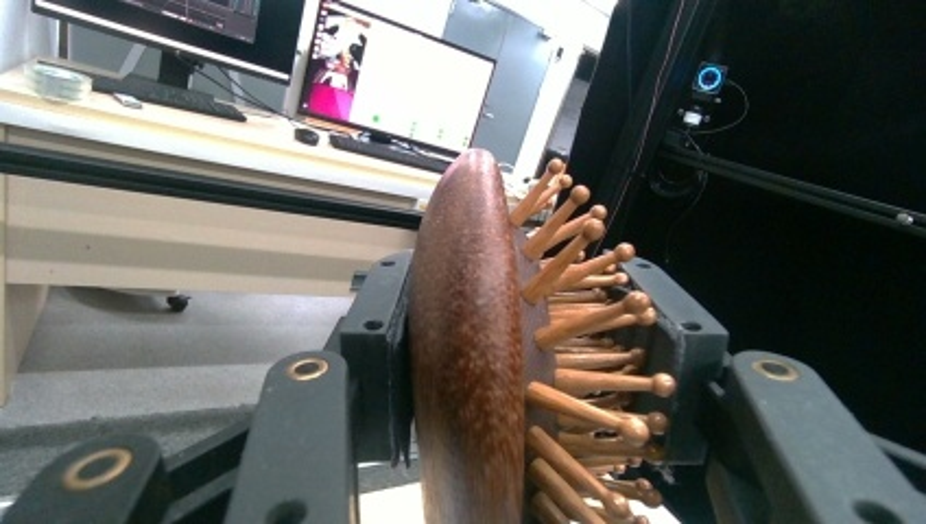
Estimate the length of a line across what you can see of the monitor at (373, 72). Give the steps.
Actual size ≈ 60.0 cm
Edge pixels: (310, 55), (483, 102)
Apparent size = √((483 - 310)² + (102 - 55)²) = 179 px
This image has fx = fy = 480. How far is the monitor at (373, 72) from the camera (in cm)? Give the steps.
Distance from the camera = focal length × actual size / apparent size = 480 × 60.0 / 179 = 160.9 cm
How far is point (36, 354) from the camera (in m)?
1.282
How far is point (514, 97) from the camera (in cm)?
461.2
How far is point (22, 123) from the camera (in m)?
0.873
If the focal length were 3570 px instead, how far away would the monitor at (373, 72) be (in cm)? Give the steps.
Distance from the camera = focal length × actual size / apparent size = 3570 × 60.0 / 179 = 1196.6 cm
